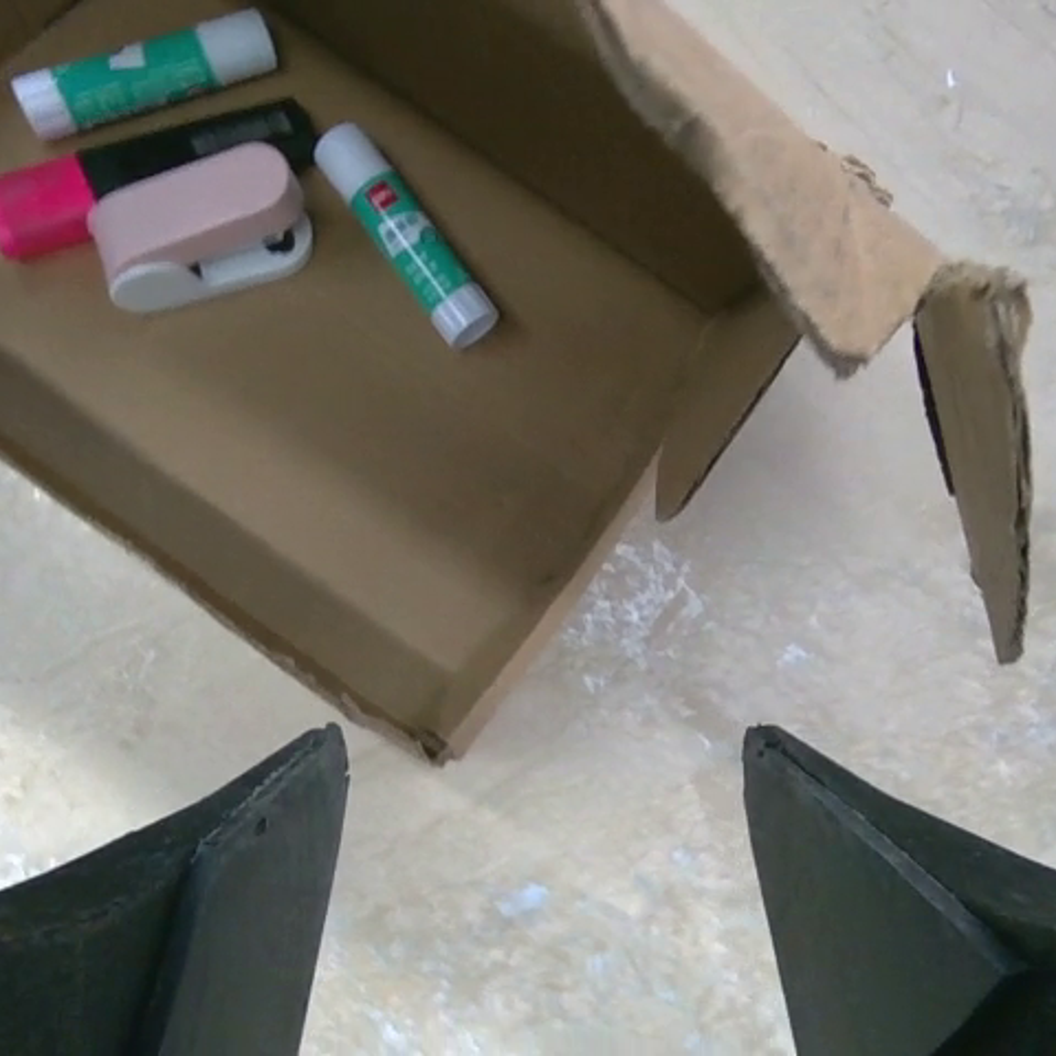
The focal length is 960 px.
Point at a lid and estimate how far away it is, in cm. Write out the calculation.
Pixel: (31, 199)
Edges: (26, 169), (49, 252)
Size in the image = sqrt((49 - 26)**2 + (252 - 169)**2) = 86 px
True size ~ 2.6 cm
Distance from the camera = focal length * true size / size in the image = 960 * 2.6 / 86 = 29.0 cm
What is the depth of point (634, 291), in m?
0.338
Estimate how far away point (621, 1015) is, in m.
0.288
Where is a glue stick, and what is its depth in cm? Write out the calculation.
Pixel: (350, 159)
Edges: (329, 130), (481, 338)
Size in the image = sqrt((481 - 329)**2 + (338 - 130)**2) = 258 px
True size ~ 8.6 cm
Distance from the camera = focal length * true size / size in the image = 960 * 8.6 / 258 = 32.0 cm
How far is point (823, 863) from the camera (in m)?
0.099
